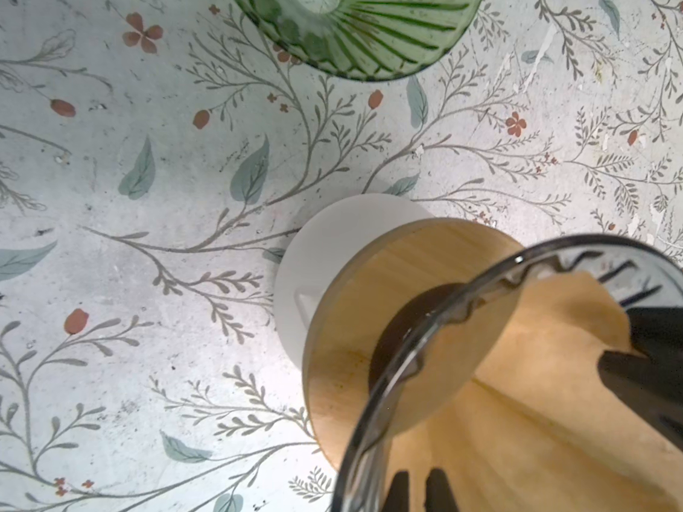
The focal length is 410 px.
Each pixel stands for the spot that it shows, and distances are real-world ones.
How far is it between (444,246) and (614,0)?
229 millimetres

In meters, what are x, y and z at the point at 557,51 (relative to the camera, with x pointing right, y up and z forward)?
(0.134, 0.119, 0.233)

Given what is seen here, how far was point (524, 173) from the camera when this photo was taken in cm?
24.4

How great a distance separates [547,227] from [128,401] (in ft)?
0.841

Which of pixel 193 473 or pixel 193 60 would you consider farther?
pixel 193 473

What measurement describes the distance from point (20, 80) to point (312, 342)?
0.153m

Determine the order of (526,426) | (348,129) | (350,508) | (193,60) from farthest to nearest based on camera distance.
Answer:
(348,129), (193,60), (526,426), (350,508)

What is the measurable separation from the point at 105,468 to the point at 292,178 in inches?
6.30

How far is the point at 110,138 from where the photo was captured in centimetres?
19.4

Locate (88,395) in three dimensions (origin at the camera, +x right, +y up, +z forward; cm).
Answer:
(-11.3, -6.1, 21.3)

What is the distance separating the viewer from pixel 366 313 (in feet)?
0.424

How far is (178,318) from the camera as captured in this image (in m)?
0.215

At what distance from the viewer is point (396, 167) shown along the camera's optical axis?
0.736 ft

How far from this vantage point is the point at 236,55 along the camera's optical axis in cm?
19.8

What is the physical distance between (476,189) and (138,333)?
0.191 m

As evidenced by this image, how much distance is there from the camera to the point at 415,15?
0.508 feet

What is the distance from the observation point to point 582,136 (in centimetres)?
24.9

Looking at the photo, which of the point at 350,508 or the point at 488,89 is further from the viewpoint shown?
the point at 488,89

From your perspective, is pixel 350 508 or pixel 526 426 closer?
pixel 350 508

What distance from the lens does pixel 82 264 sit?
20.2 centimetres

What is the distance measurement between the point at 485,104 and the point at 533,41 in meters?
0.047

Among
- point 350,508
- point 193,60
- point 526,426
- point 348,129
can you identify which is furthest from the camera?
point 348,129

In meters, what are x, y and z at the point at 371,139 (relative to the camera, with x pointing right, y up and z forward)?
(0.018, 0.058, 0.218)
